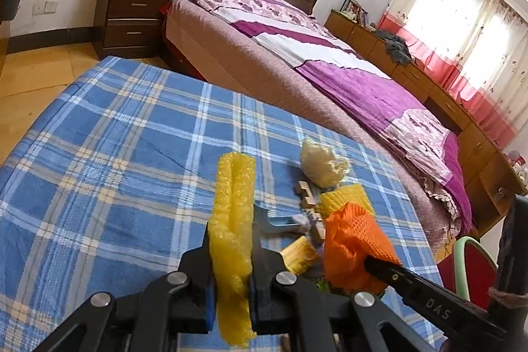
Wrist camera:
**Determine whether the cream plastic bag is wider than 3 cm. Format: JSON**
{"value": true}

**How far back from the lens is the cream plastic bag in centimetres? Format: JSON**
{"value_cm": 28.5}

